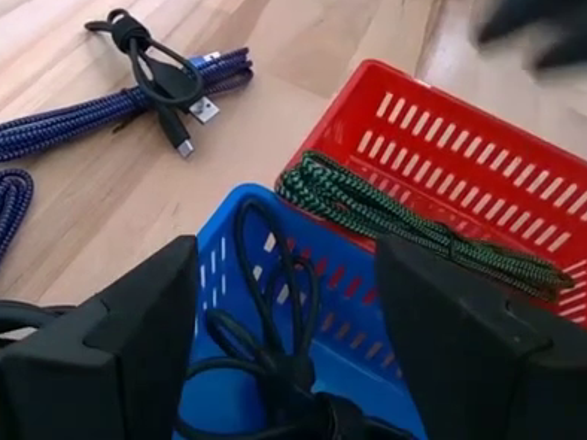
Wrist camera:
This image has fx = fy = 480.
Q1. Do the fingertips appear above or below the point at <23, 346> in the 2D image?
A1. The fingertips appear above the point at <23, 346> in the 2D image.

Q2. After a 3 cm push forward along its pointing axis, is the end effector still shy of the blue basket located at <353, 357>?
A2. Yes.

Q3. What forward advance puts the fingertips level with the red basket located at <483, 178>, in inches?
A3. 5.4 in along the approach axis.

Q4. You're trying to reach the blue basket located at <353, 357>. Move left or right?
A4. Hmm, right.

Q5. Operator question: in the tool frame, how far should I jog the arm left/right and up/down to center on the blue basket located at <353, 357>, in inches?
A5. You'd move 1.4 in right and 3.3 in down.

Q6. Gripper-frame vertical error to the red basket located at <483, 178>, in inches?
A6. Move 1.2 in down.

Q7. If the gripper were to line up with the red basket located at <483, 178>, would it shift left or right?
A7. I'm going with right.

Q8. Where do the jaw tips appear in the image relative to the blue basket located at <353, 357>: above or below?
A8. The jaw tips appear above the blue basket located at <353, 357> in the image.

